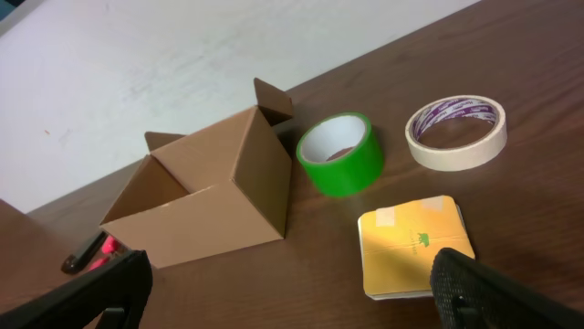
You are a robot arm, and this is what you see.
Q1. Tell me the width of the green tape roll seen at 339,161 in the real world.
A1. 8 cm

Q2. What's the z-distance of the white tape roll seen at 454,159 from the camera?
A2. 27 cm

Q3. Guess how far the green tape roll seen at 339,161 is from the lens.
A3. 30 cm

